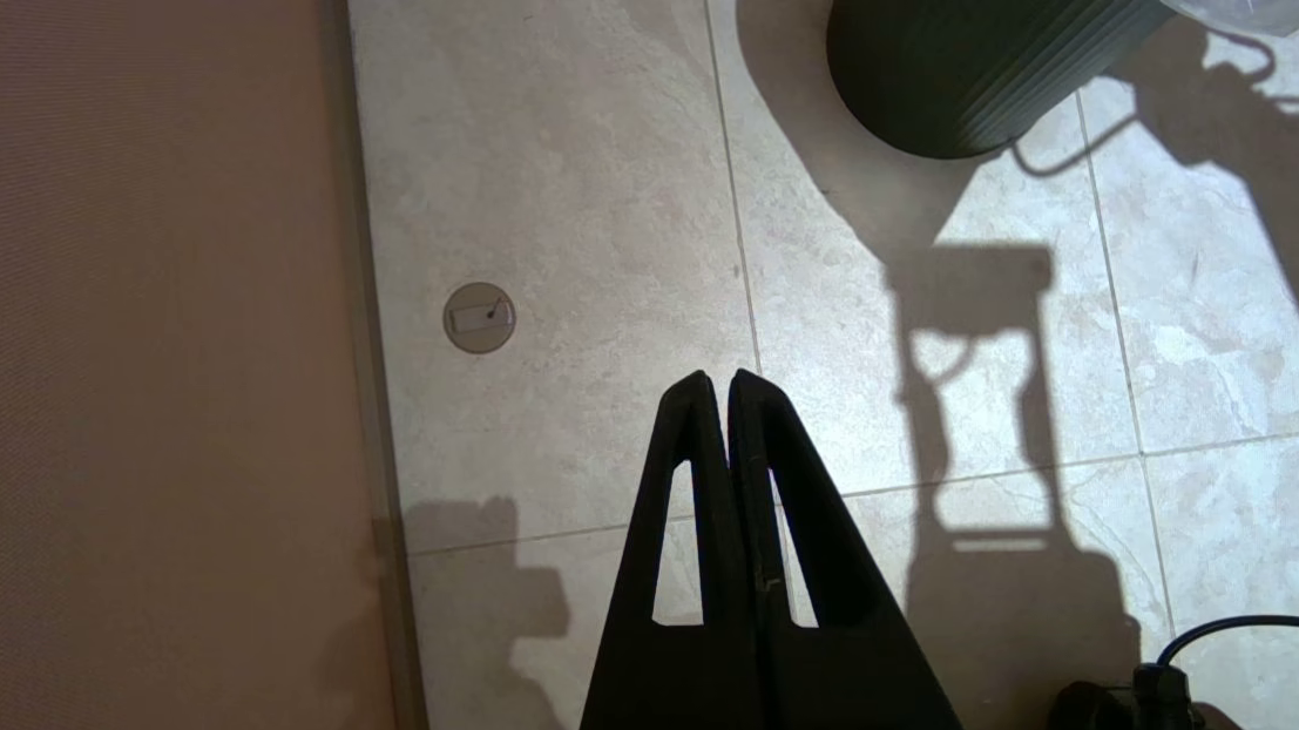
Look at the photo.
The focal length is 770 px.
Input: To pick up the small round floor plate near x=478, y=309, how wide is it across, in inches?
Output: 2.3
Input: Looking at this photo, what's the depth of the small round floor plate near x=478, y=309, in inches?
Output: 24.8
